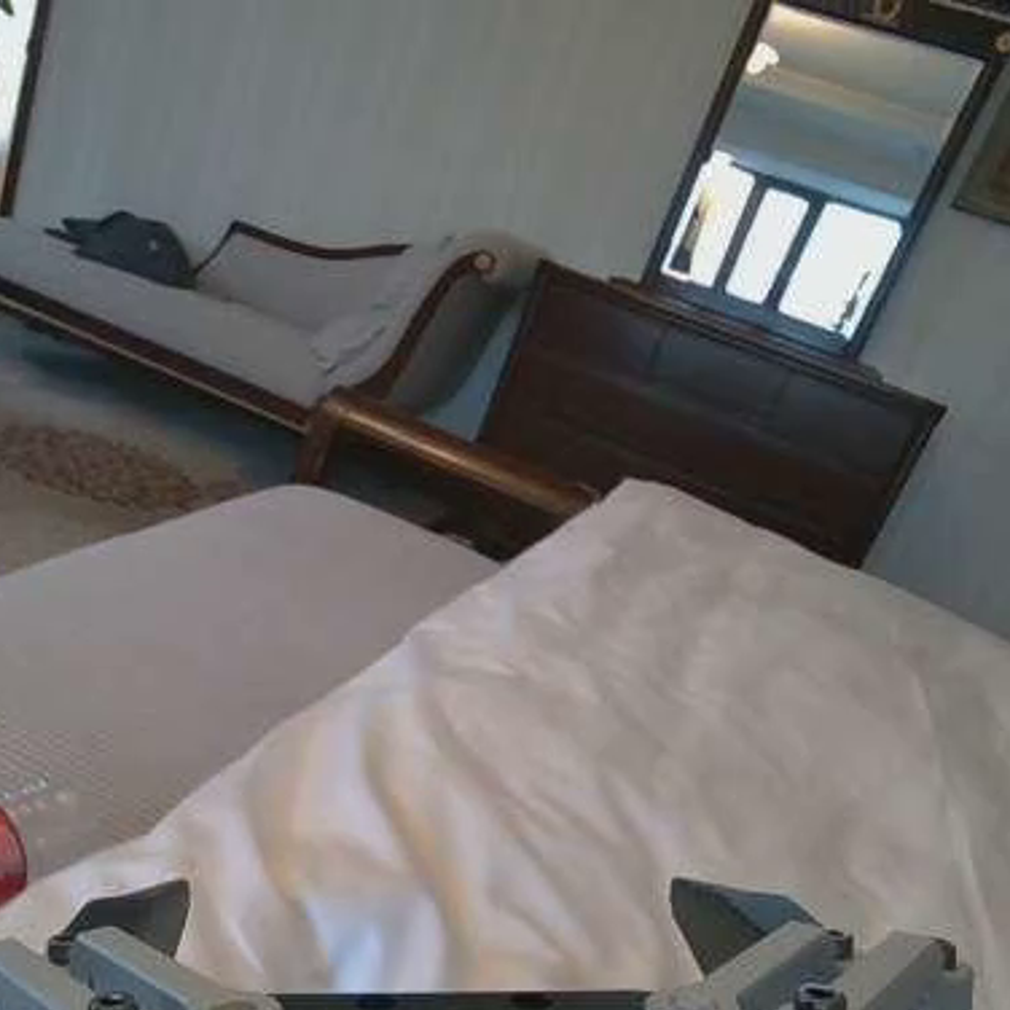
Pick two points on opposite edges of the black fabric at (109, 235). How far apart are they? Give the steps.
True size ≈ 44.3 cm
Endpoints: (63, 220), (188, 262)
Size in the image = sqrt((188 - 63)^2 + (262 - 220)^2) = 132 px
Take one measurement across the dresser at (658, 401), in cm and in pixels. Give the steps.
True size ≈ 108.5 cm
Endpoints: (513, 349), (900, 488)
Size in the image = sqrt((900 - 513)^2 + (488 - 349)^2) = 411 px
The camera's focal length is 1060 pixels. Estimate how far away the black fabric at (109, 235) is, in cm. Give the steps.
Distance from the camera = focal length * true size / size in the image = 1060 * 44.3 / 132 = 355.7 cm
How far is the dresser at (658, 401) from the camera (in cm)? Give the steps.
Distance from the camera = focal length * true size / size in the image = 1060 * 108.5 / 411 = 279.8 cm
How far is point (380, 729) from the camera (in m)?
0.63
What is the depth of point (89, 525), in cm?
238.4
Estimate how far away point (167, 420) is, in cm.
330.0
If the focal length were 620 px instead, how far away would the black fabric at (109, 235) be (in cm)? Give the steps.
Distance from the camera = focal length * true size / size in the image = 620 * 44.3 / 132 = 208.1 cm
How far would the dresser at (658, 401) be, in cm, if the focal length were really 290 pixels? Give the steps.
Distance from the camera = focal length * true size / size in the image = 290 * 108.5 / 411 = 76.6 cm
